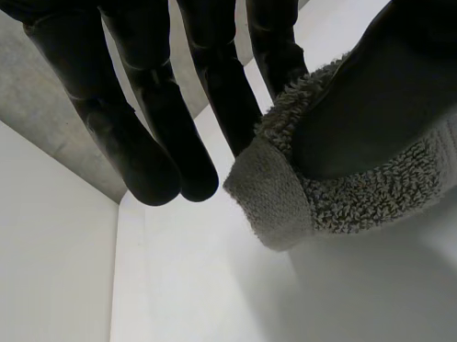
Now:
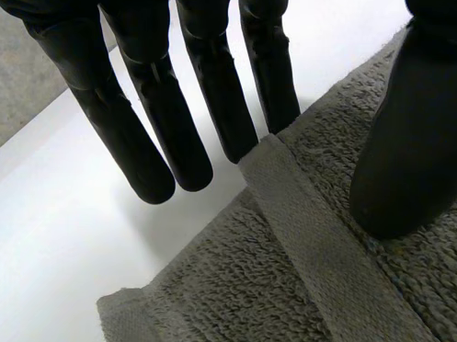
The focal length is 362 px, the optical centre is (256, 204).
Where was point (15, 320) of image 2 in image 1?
[223, 225]
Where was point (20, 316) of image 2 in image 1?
[226, 223]
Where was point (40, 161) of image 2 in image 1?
[217, 142]
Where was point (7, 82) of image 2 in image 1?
[187, 87]
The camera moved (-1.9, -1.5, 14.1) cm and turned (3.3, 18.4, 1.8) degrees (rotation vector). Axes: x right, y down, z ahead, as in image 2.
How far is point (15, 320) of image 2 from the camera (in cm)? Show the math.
In image 1: (223, 225)
Lens distortion: small
With the camera's turn undone = (223, 225) rotated by (-3.3, -18.4, -1.8) degrees = (98, 252)
Parallax in x = 98 - 15 = 83 px
Pixels from centre = 98 - 256 = -158 px
Depth = (focal length · move right - pixels from centre · move ahead) / parallax = (362 · (-1.9) - (-158) · 14.1) / 83 = (-687.8 - (-2227.8)) / 83 = 1540 / 83 = 18.6 cm
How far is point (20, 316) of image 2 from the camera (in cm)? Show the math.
In image 1: (226, 223)
Lens distortion: small
With the camera's turn undone = (226, 223) rotated by (-3.3, -18.4, -1.8) degrees = (102, 250)
Parallax in x = 102 - 20 = 82 px
Pixels from centre = 102 - 256 = -154 px
Depth = (focal length · move right - pixels from centre · move ahead) / parallax = (362 · (-1.9) - (-154) · 14.1) / 82 = (-687.8 - (-2171.4)) / 82 = 1483.6 / 82 = 18.1 cm
